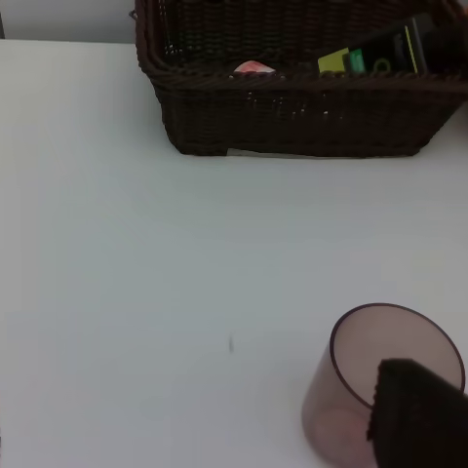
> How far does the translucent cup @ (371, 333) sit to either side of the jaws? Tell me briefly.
Maybe 11.3 centimeters right.
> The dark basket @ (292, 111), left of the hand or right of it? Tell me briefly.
Easy: right.
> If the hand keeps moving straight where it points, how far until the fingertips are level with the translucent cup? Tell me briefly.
Roughly 18.6 centimeters.
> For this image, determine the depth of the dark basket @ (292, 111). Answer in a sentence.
It's about 49.5 centimeters away.
